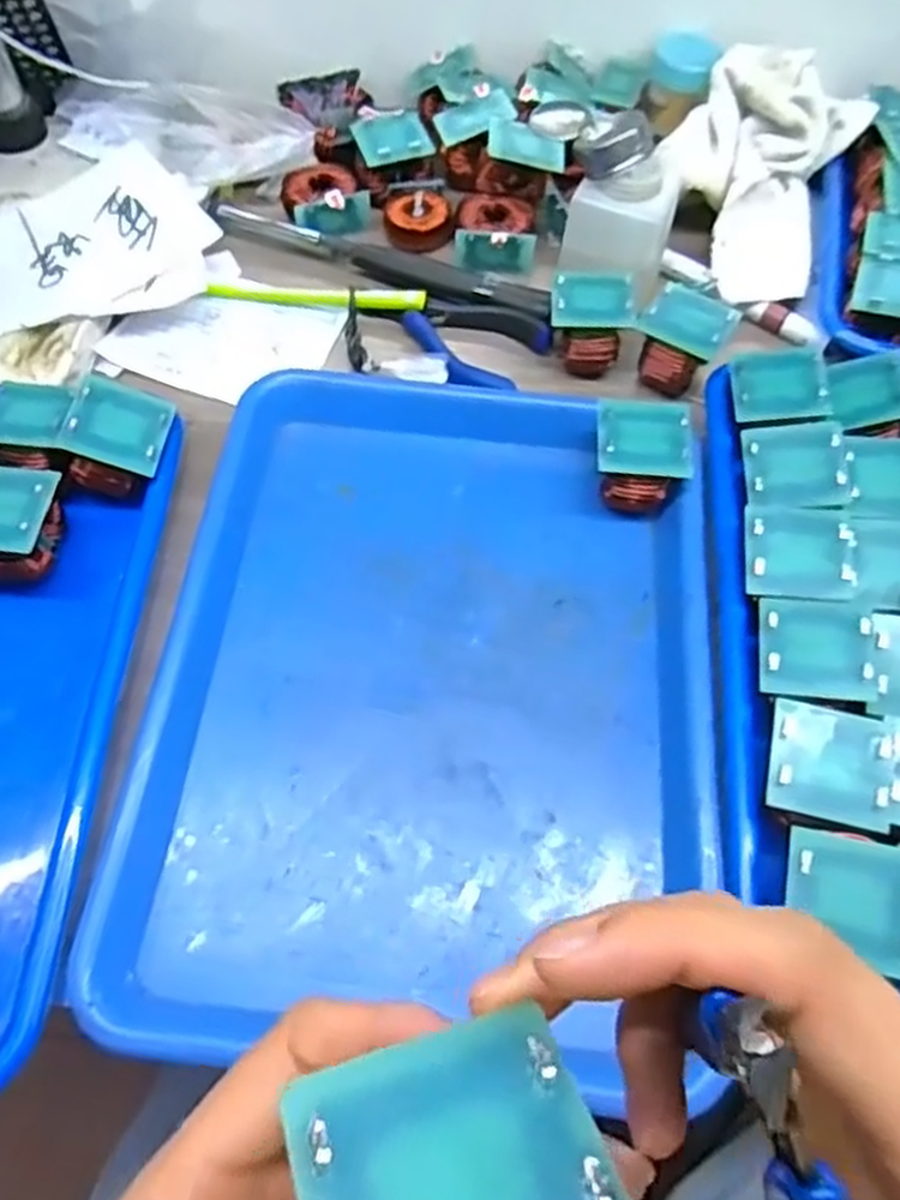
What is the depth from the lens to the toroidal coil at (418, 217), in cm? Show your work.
Edges: (382, 220), (452, 220)
True size parallel to the image plane ≈ 4.6 cm
Apparent size = 452 − 382 = 70 px
Focal length ≈ 870 px
Depth = focal length × true size / apparent size = 870 × 4.6 / 70 = 57.2 cm
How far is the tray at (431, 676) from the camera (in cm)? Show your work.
Edges: (260, 379), (255, 1040)
True size parallel to the image plane ≈ 30.9 cm
Apparent size = √((260 − 255)² + (1040 − 379)²) = 661 px
Depth = focal length × true size / apparent size = 870 × 30.9 / 661 = 40.7 cm
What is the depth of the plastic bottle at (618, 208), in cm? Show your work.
Edges: (637, 110), (615, 274)
True size parallel to the image plane ≈ 9.6 cm
Apparent size = √((637 − 615)² + (274 − 110)²) = 165 px
Depth = focal length × true size / apparent size = 870 × 9.6 / 165 = 50.6 cm
